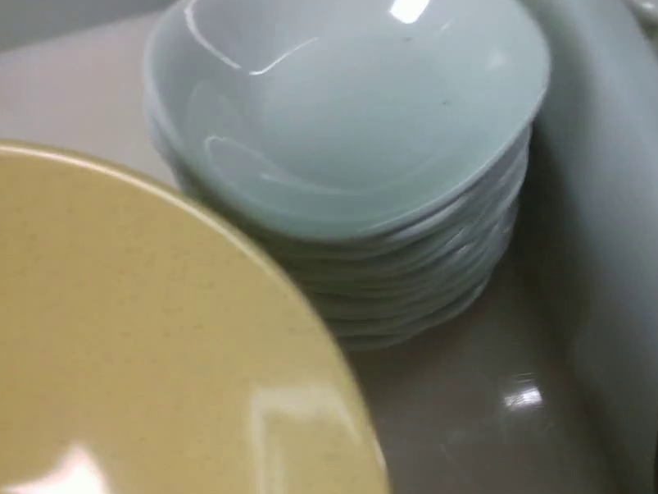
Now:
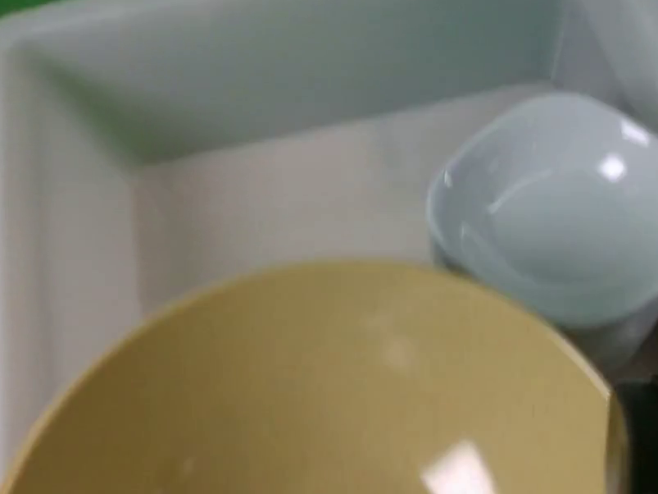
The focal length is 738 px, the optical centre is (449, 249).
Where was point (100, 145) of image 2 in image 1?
out of view
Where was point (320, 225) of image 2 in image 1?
hidden
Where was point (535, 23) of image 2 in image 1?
out of view
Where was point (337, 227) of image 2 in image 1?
hidden
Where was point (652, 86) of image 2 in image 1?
out of view
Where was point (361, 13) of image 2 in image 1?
out of view
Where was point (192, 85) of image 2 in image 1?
out of view
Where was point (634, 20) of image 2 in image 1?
out of view
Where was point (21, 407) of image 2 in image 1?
out of view
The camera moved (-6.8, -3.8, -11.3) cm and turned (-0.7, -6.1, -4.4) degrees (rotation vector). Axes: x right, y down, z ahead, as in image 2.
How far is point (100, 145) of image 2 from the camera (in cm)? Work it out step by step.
In image 1: out of view, so can't triangulate
Estimated depth ≈ 51.7 cm
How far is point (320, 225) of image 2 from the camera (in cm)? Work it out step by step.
In image 1: hidden, so can't triangulate
Estimated depth ≈ 53.6 cm
